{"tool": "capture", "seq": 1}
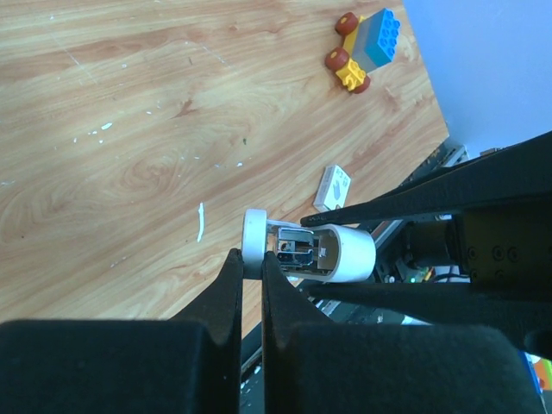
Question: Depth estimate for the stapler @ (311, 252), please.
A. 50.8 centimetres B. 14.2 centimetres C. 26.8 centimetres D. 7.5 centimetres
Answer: B

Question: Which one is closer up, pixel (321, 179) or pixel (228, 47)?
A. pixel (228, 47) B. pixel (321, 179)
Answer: A

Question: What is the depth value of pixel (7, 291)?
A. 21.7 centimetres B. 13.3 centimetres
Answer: A

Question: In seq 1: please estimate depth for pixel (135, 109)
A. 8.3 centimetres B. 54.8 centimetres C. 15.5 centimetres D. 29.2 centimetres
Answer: D

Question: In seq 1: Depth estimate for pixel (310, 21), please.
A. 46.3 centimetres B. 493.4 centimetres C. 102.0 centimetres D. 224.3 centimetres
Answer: A

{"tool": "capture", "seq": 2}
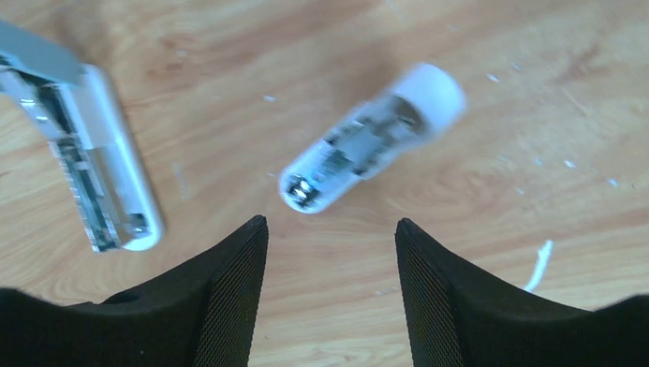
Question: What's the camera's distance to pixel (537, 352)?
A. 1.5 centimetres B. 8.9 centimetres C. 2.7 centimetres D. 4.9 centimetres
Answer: D

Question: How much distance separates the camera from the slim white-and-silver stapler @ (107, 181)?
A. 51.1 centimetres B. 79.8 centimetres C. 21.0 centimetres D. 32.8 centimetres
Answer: C

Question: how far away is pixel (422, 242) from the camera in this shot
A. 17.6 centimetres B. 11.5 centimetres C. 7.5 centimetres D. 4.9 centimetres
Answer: B

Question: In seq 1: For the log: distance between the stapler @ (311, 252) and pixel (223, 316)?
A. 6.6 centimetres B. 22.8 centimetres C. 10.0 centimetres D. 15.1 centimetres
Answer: A

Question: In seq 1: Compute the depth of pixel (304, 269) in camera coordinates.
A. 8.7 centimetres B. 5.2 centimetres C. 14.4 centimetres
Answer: C

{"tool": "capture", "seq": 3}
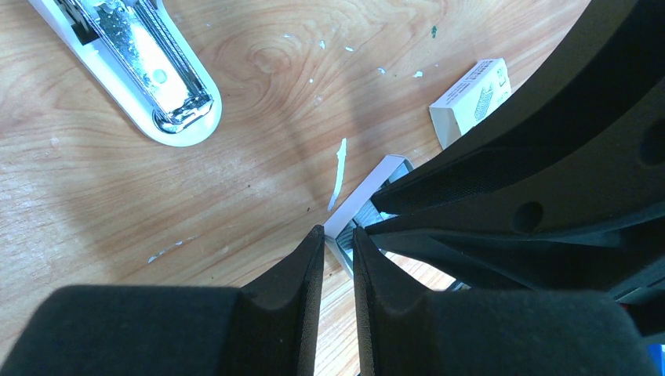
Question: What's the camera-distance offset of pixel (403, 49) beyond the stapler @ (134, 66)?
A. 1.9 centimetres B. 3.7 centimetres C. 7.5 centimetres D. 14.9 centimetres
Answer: C

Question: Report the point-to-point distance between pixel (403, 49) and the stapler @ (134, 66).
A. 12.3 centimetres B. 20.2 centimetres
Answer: A

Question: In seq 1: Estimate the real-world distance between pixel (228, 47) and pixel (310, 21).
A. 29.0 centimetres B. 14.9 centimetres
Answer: B

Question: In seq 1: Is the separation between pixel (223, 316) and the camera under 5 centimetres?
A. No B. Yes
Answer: A

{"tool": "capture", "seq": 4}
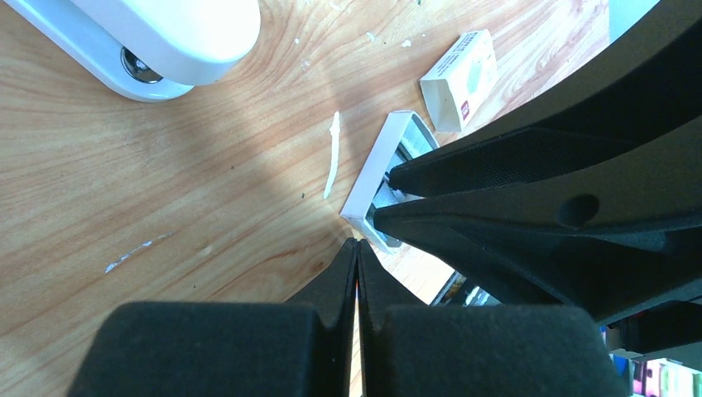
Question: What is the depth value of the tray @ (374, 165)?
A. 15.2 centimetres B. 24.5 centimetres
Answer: A

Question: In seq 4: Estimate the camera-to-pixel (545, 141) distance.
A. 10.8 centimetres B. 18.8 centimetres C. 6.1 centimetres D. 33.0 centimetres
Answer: A

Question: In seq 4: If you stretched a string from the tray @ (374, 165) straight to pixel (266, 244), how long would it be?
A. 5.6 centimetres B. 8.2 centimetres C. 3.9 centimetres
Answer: A

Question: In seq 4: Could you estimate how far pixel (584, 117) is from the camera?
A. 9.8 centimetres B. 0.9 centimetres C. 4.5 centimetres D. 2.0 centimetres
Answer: A

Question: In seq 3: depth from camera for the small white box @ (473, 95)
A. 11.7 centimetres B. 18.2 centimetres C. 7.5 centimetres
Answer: B

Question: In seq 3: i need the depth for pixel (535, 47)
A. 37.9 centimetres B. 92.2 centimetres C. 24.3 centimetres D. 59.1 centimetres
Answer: C

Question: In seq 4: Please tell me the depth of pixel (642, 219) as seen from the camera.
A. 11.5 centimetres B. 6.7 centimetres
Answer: B

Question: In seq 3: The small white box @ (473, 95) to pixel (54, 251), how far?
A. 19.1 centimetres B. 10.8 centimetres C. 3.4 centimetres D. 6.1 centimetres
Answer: A

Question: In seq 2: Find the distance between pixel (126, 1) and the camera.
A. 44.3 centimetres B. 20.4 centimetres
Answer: B

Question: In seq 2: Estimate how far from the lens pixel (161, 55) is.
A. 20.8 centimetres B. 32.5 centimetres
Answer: A

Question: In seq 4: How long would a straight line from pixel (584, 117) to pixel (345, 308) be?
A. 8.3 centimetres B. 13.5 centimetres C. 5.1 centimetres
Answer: A

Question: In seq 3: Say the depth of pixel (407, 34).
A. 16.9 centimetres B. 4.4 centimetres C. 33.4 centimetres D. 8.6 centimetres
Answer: A

